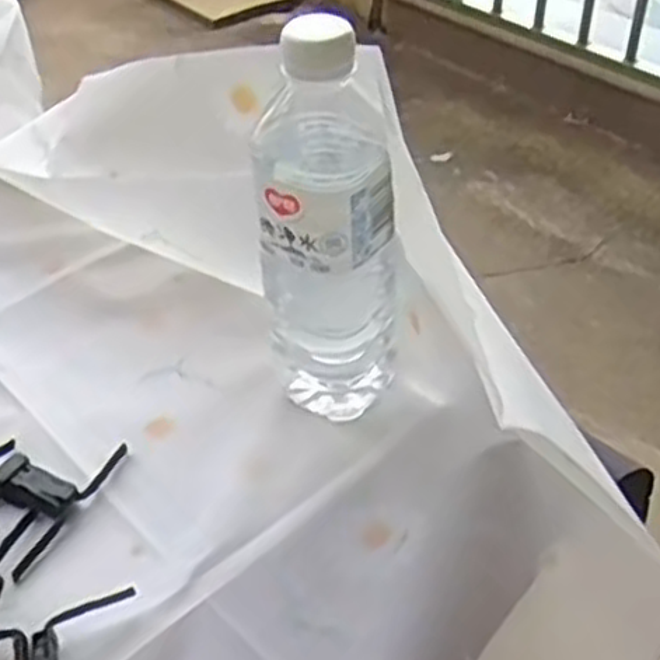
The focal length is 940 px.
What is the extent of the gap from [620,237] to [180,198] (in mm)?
1181

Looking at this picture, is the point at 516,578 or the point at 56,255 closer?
the point at 516,578

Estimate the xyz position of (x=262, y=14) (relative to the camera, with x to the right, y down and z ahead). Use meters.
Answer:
(-0.173, -0.811, 2.390)

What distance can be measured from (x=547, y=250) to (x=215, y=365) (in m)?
1.128

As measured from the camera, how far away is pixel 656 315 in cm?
142.0

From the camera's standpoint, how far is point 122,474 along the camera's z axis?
1.593 ft

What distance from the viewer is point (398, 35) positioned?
2258 millimetres

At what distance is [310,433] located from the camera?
0.505m

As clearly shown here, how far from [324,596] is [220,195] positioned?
226mm

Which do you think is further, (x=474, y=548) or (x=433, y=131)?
(x=433, y=131)

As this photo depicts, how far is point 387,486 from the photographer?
469 millimetres

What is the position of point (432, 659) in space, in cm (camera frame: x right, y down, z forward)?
(4.3, 13.8, 40.4)

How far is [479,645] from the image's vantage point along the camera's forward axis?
16.22 inches

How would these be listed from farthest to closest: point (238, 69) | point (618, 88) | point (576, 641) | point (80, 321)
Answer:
point (618, 88)
point (80, 321)
point (238, 69)
point (576, 641)

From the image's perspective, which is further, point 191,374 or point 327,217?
point 191,374

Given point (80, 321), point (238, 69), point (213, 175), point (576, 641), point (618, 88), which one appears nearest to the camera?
point (576, 641)

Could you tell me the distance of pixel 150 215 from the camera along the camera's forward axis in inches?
21.95

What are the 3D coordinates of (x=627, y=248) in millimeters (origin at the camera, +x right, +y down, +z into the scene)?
(498, -136, 1559)

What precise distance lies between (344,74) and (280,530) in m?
0.214

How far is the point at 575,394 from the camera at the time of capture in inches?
50.73

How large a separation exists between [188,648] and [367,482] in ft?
0.387

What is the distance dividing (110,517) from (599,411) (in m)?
0.923

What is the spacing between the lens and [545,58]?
1.876 m
